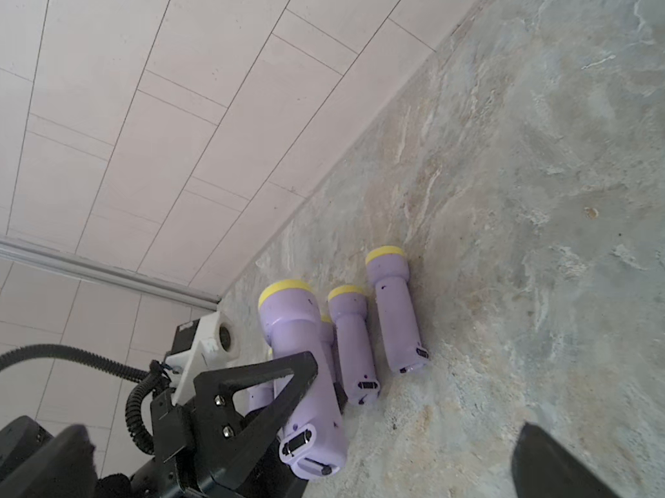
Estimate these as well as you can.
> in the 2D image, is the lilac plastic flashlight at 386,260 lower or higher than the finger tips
higher
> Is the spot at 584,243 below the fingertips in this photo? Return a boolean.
false
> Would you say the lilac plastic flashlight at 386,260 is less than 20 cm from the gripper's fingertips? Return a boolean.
false
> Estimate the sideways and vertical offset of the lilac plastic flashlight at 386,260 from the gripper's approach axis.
9.7 cm to the right / 18.6 cm down
